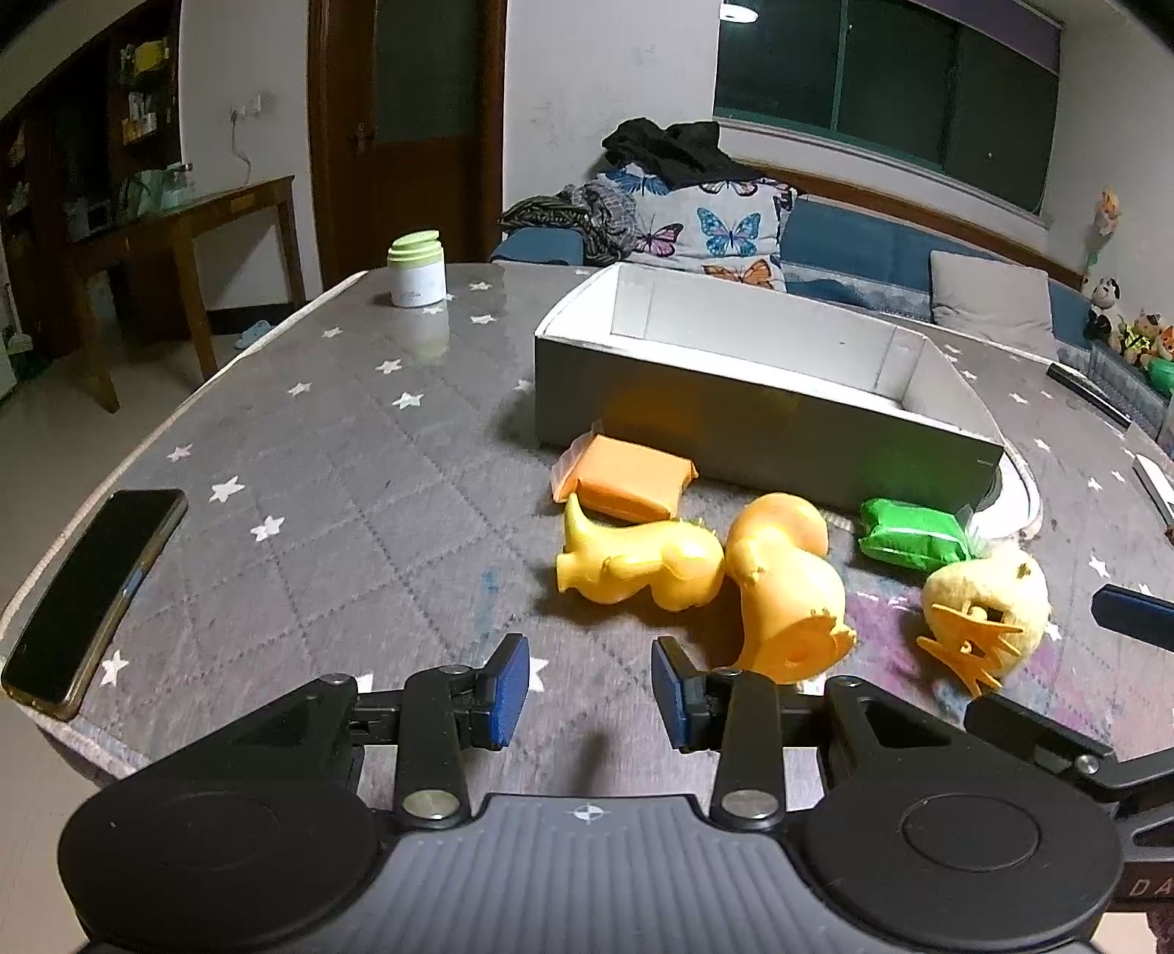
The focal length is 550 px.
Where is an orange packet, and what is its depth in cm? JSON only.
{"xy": [628, 478], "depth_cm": 27.4}
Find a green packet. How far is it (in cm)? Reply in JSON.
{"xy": [910, 534], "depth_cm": 24.5}
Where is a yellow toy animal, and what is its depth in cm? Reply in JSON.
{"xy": [639, 566], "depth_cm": 21.2}
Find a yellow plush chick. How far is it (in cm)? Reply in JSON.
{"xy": [987, 610], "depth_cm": 19.1}
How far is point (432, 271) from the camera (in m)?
0.52
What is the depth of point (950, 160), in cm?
190.1
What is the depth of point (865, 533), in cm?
28.2
